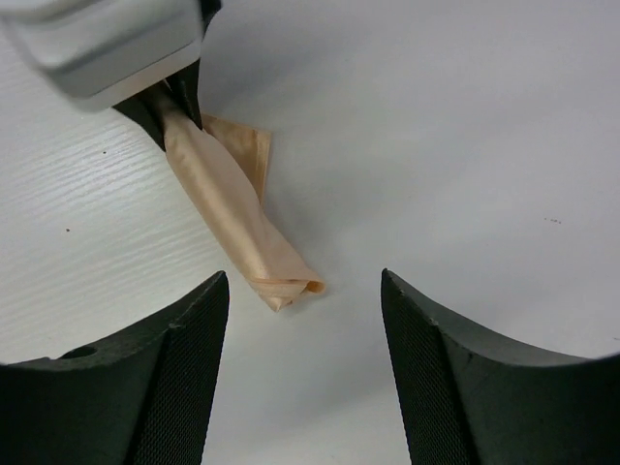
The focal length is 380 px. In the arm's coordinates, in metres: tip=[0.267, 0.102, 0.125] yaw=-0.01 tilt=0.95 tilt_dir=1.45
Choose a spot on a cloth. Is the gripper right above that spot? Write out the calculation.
Cloth: pixel (225, 191)
Where the gripper would land: (282, 276)
Error right in the image ≈ -0.037 m
Error up in the image ≈ 0.054 m
Image right, in the arm's axes = (cos(yaw), sin(yaw)) = (cos(-0.01), sin(-0.01)) = (1.000, -0.010)
Image up, in the arm's axes = (-sin(yaw), cos(yaw)) = (0.010, 1.000)
Move = error right · image right + error up · image up = -0.037 · (1.000, -0.010) + 0.054 · (0.010, 1.000) = (-0.036, 0.054) m
New position = tip + move = (0.267, 0.102) + (-0.036, 0.054) = (0.231, 0.156) m
Length of the move = √((-0.036)² + 0.054²) = 0.065 m
Lined up (within 0.02 m)? 0.065 ≥ 0.02, so no
